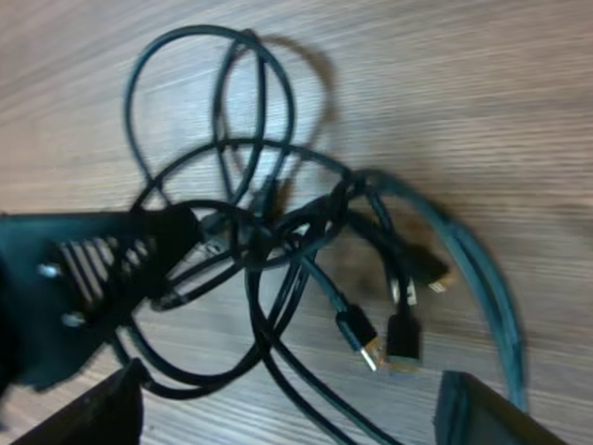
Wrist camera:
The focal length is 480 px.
The depth of the surface at column 453, row 240 is 24.3 cm.
The distance between the camera and the surface at column 396, row 163 comes out to 26.4 cm.
When the surface at column 441, row 37 and the surface at column 177, row 47 are compared by camera distance, the farther is the surface at column 177, row 47.
